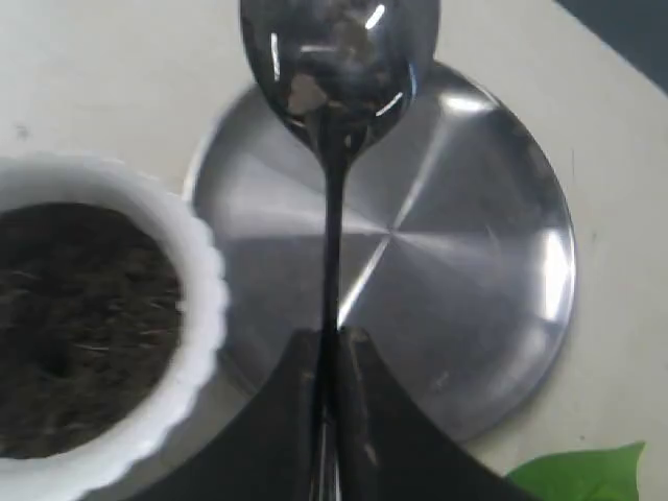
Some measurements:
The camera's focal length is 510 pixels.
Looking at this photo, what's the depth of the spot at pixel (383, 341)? 11.9 in
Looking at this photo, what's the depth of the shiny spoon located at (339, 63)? 4.1 in
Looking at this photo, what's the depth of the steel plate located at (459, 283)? 12.9 in
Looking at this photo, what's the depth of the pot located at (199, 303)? 7.8 in
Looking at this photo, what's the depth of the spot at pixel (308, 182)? 12.3 in
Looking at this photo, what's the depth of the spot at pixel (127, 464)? 6.8 in
